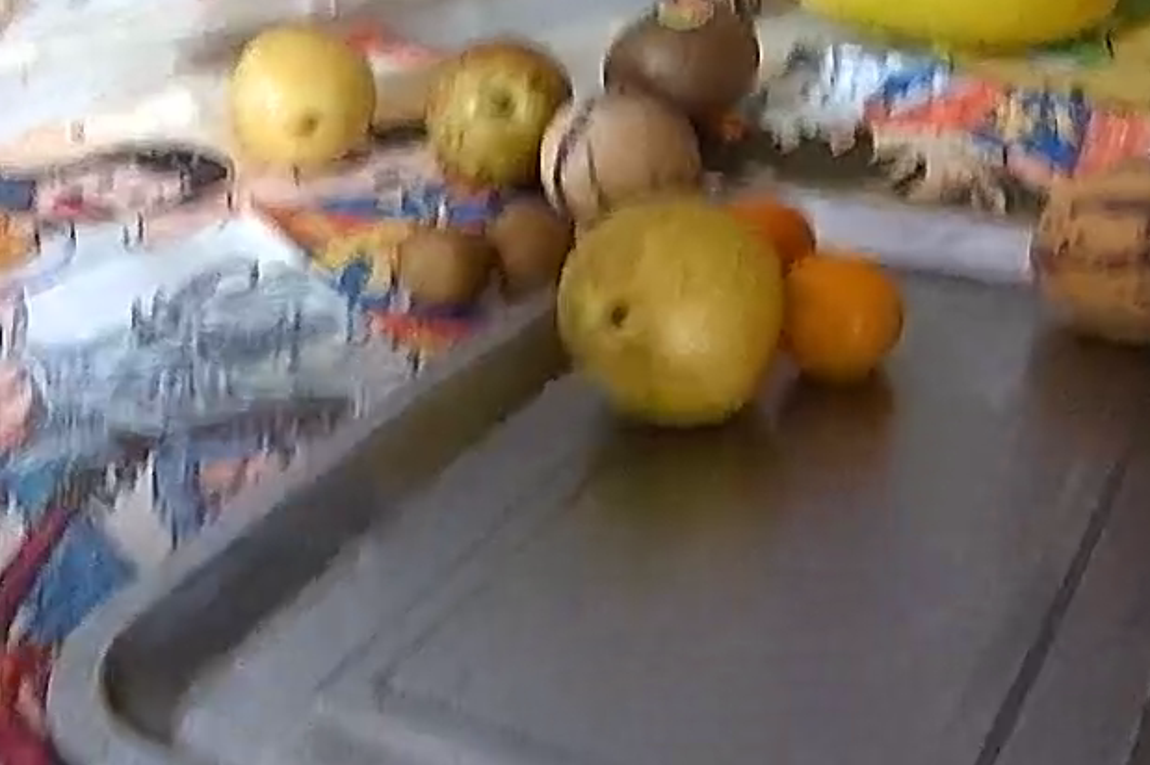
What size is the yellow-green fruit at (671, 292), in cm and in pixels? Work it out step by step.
Actual size ≈ 5.3 cm
Endpoints: (671, 197), (671, 424)
Size in the image = 424 - 197 = 227 px
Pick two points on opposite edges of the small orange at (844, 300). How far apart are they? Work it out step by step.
Actual size ≈ 3.2 cm
Endpoints: (842, 383), (846, 255)
Size in the image = √((846 - 842)² + (383 - 255)²) = 128 px
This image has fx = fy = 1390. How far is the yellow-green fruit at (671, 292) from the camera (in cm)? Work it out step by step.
Distance from the camera = focal length × actual size / size in the image = 1390 × 5.3 / 227 = 32.5 cm
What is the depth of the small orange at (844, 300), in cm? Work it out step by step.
Distance from the camera = focal length × actual size / size in the image = 1390 × 3.2 / 128 = 34.8 cm
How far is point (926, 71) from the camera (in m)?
0.526
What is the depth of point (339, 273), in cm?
41.0
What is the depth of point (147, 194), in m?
0.485
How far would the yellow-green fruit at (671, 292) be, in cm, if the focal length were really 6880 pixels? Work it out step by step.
Distance from the camera = focal length × actual size / size in the image = 6880 × 5.3 / 227 = 160.6 cm
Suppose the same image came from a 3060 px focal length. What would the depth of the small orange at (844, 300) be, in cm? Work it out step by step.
Distance from the camera = focal length × actual size / size in the image = 3060 × 3.2 / 128 = 76.5 cm
